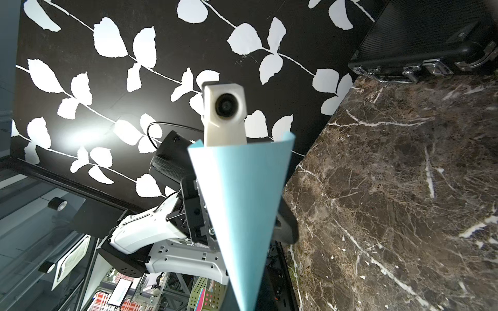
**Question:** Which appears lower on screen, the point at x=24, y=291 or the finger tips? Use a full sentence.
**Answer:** The point at x=24, y=291 is lower in the photo.

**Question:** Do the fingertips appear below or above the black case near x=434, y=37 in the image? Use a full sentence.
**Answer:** In the image, the fingertips are below the black case near x=434, y=37.

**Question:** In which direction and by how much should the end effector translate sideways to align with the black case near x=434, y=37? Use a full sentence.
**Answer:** Lining my fingers up with the black case takes a sideways move of 30.6 centimetres right.

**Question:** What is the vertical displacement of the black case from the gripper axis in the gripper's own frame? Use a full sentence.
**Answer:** In the eye-in-hand camera, the up/down gap between the gripper's aim and the black case is 12.9 centimetres up.

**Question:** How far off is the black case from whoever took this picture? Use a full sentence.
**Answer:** The camera is separated from the black case by 28.6 centimetres.

